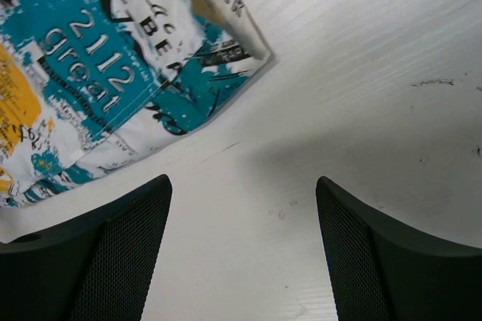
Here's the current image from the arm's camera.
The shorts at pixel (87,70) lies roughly 5.1 in from the fingertips.
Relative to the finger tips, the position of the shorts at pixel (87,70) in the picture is higher.
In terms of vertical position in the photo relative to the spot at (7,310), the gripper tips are further up.
